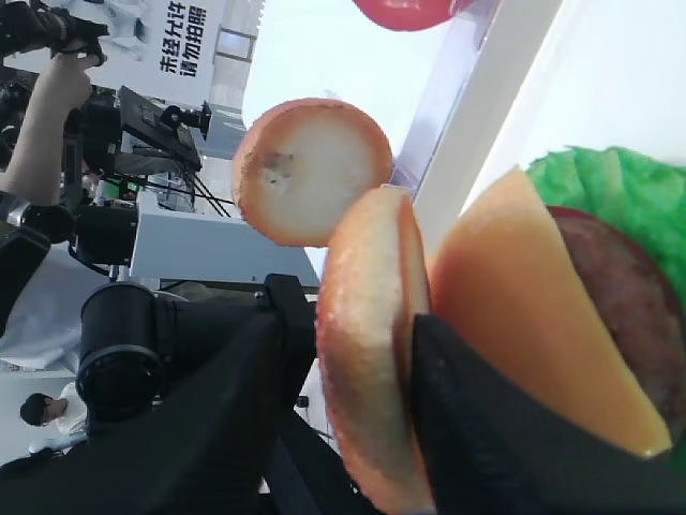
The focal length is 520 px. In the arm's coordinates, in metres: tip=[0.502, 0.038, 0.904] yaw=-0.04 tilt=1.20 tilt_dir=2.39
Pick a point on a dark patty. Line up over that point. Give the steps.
Dark patty: at (623, 279)
Where the gripper would land: (539, 356)
Gap right in the image ≈ 0.023 m
Gap up in the image ≈ 0.019 m
Image right, in the arm's axes = (cos(yaw), sin(yaw)) = (cos(-0.04), sin(-0.04)) = (0.999, -0.040)
Image up, in the arm's axes = (-sin(yaw), cos(yaw)) = (0.040, 0.999)
Move = gap right × image right + gap up × image up = 0.023 × (0.999, -0.040) + 0.019 × (0.040, 0.999) = (0.024, 0.018) m
Goal = tip + move = (0.502, 0.038) + (0.024, 0.018) = (0.526, 0.056) m
Distance to move = √(0.024² + 0.018²) = 0.030 m
Already lined up (within 0.02 m)? 0.030 ≥ 0.02, so no
